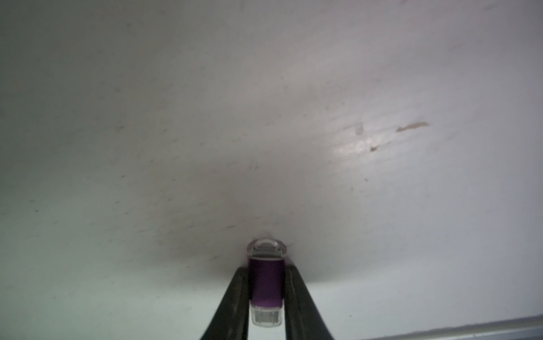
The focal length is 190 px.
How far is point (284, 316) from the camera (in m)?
0.099
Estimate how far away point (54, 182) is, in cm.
7.7
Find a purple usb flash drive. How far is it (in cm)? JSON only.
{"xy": [266, 250], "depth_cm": 8.5}
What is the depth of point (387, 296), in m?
0.096
